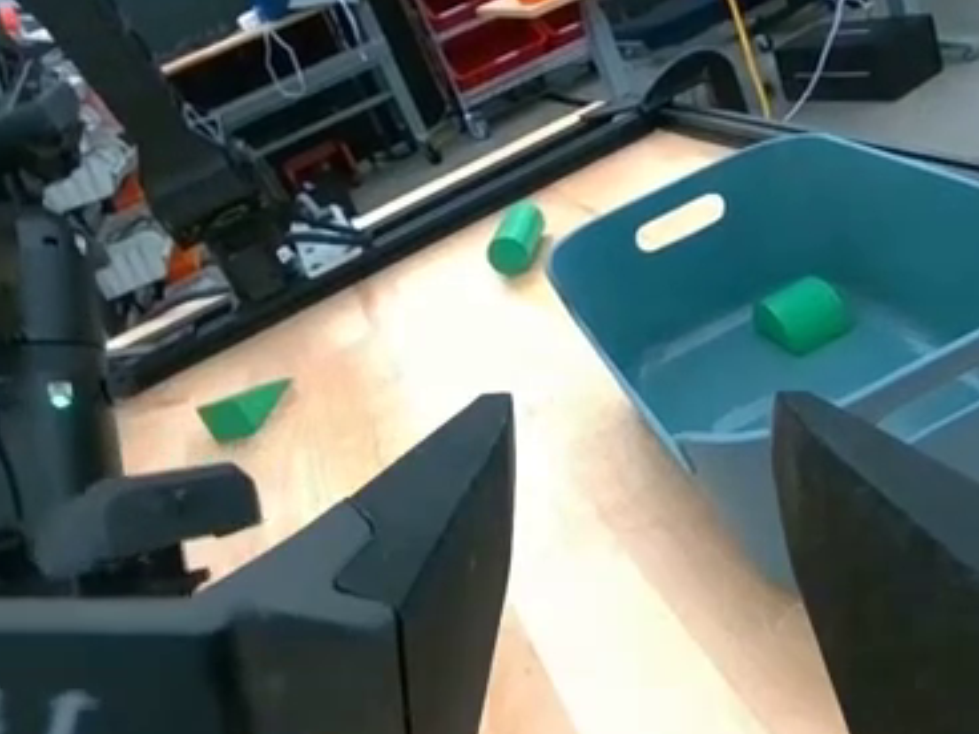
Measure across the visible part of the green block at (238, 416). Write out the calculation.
Actual size ≈ 4.5 cm
Edges: (207, 427), (278, 404)
Size in pixels = √((278 − 207)² + (427 − 404)²) = 75 px
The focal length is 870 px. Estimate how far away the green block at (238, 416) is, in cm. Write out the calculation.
Depth = focal length × actual size ÷ size in pixels = 870 × 4.5 ÷ 75 = 52.2 cm
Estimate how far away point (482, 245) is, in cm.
69.7
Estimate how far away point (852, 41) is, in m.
3.017
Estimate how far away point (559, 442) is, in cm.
41.2
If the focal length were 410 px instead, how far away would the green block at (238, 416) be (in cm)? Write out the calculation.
Depth = focal length × actual size ÷ size in pixels = 410 × 4.5 ÷ 75 = 24.6 cm
